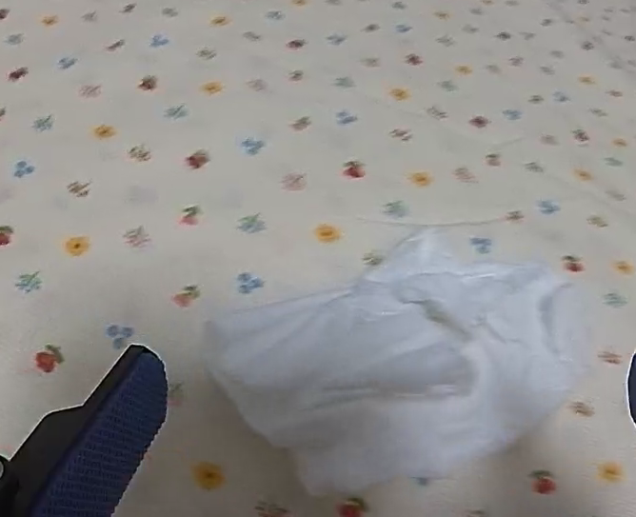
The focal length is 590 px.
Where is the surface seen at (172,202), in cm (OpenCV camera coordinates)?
(-4.8, -1.7, 18.7)

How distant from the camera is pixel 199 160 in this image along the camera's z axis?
20.0 centimetres

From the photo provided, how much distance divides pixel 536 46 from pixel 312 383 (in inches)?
9.97

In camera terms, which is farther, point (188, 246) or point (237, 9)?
point (237, 9)

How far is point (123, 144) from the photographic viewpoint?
0.197 metres

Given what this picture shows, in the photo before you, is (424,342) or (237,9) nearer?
(424,342)

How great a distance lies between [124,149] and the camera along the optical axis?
196 millimetres

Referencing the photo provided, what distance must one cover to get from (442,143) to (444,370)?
4.63 inches

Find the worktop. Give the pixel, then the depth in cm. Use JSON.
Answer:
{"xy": [12, 109], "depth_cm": 19.5}

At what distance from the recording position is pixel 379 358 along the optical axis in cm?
13.7

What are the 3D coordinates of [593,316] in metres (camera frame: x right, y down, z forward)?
(0.097, 0.023, 0.192)

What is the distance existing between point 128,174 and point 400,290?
3.92 inches

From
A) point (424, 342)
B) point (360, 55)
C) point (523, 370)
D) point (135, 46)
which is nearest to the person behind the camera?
point (424, 342)

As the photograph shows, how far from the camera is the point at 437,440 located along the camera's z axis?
15.1 cm

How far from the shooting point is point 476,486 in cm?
15.0

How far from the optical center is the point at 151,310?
0.163m

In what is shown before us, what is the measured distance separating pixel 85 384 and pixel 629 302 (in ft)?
0.616

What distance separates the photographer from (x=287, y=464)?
0.477 feet
